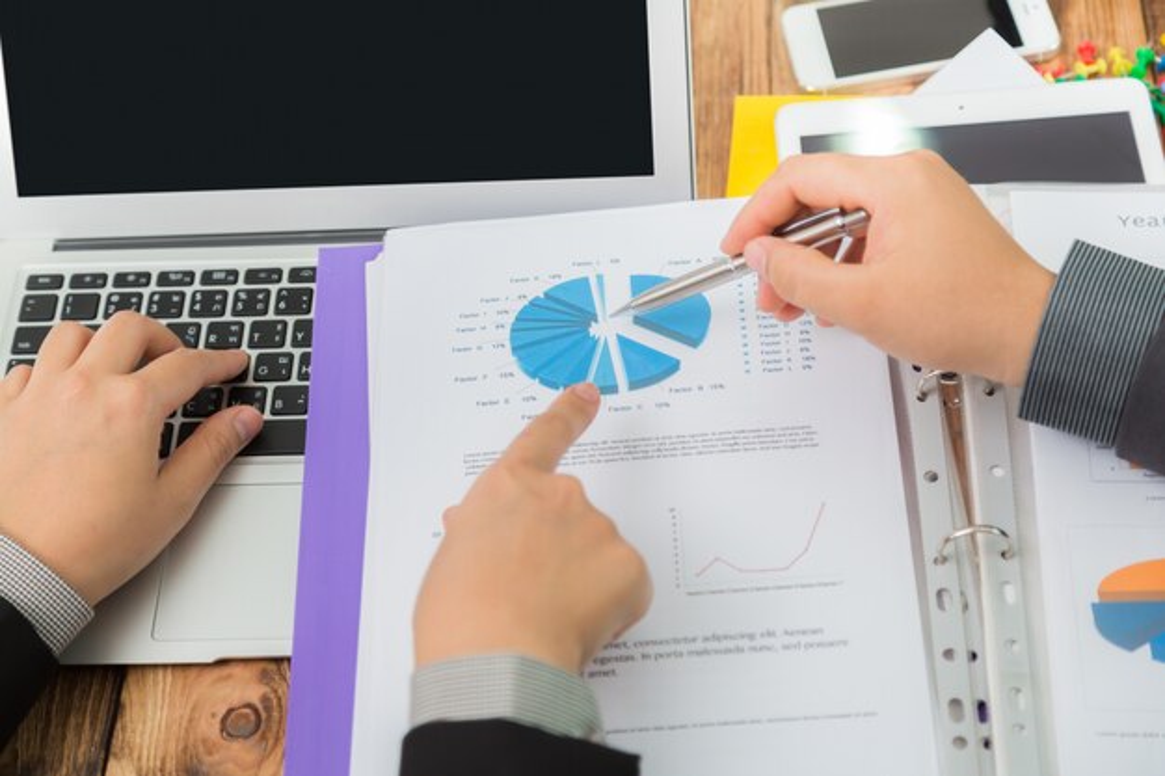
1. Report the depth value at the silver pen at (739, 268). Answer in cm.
Approx. 67.5 centimetres
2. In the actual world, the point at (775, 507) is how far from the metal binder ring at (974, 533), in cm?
Approx. 7.8 centimetres
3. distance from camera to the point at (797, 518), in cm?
Approx. 64.5 centimetres
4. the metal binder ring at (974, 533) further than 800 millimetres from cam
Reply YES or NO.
NO
